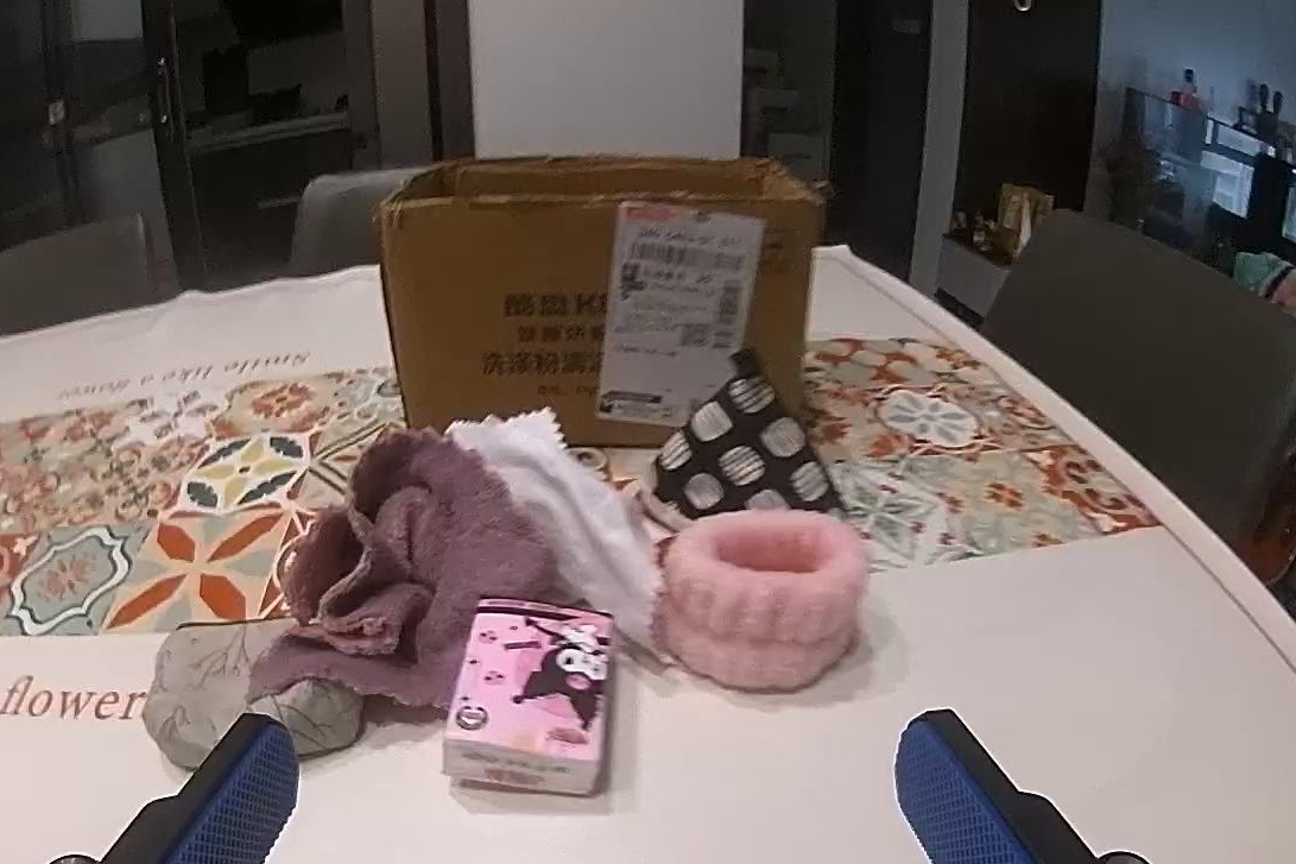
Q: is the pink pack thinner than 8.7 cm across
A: Yes
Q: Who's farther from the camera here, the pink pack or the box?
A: The box
